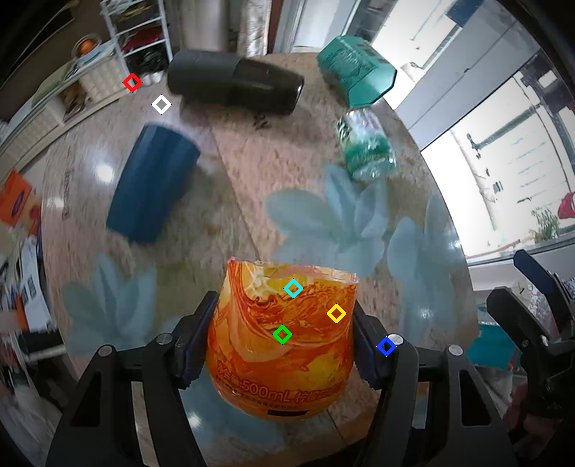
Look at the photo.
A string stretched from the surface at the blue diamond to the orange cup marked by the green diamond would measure 4.3 cm.
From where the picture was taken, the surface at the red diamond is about 92.8 cm away.
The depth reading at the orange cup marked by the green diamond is 6.0 cm.
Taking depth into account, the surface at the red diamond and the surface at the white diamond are 135.2 cm apart.
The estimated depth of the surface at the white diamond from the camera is 25.6 cm.
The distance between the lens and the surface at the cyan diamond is 6.3 cm.
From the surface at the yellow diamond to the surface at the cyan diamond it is 1.7 cm.
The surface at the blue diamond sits 7.0 cm from the camera.
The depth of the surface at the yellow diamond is 6.6 cm.
